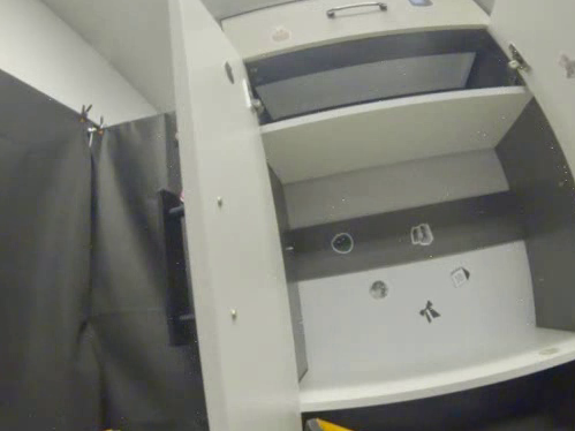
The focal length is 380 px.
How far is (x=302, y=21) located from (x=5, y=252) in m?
1.15

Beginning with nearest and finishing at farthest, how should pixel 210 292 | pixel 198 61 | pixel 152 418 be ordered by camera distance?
pixel 210 292 < pixel 198 61 < pixel 152 418

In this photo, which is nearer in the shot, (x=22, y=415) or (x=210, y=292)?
(x=210, y=292)

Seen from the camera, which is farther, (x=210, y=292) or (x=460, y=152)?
(x=460, y=152)

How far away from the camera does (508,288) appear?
64.3cm

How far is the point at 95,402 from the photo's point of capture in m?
1.05

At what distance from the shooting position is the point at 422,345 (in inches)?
26.56

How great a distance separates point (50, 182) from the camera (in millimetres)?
1229

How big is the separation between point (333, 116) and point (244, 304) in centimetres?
41.1

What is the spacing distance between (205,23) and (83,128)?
1400 millimetres

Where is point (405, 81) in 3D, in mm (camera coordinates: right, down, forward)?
(298, -366, 812)

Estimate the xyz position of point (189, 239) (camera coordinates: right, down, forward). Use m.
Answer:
(-0.075, 0.020, 0.275)

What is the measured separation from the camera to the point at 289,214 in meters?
0.86

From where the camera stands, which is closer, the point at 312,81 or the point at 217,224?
the point at 217,224

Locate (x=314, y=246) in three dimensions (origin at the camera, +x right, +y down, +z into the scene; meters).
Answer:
(0.060, 0.075, 0.814)

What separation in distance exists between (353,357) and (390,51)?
2.391ft

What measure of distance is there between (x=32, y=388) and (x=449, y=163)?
54.31 inches

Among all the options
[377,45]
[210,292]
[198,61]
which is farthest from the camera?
[377,45]

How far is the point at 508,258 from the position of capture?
66.0 centimetres

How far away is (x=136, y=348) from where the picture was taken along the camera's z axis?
3.802 ft

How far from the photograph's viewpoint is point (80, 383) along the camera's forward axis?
1.03 metres

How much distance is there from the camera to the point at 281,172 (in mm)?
803

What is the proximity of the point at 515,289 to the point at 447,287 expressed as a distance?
0.502 feet
